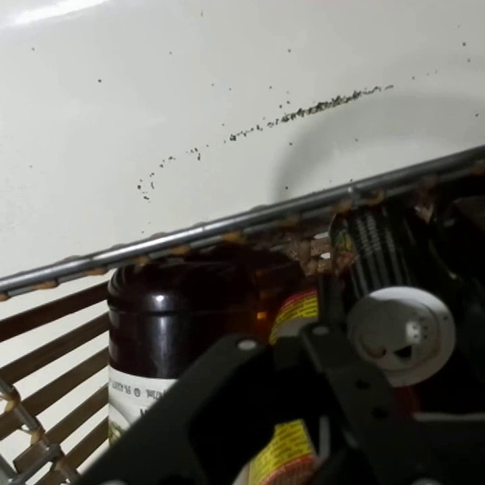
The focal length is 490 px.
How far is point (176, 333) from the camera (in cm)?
20.0
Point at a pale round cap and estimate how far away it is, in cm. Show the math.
Position in the image: (402, 333)
Edges: (368, 295), (441, 368)
Span in pixels = sqrt((441 - 368)^2 + (368 - 295)^2) = 103 px
Actual span: about 3.5 cm
Depth = focal length * actual span / span in pixels = 490 * 3.5 / 103 = 16.7 cm
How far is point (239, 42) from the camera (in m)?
0.219
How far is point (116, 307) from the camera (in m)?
0.211
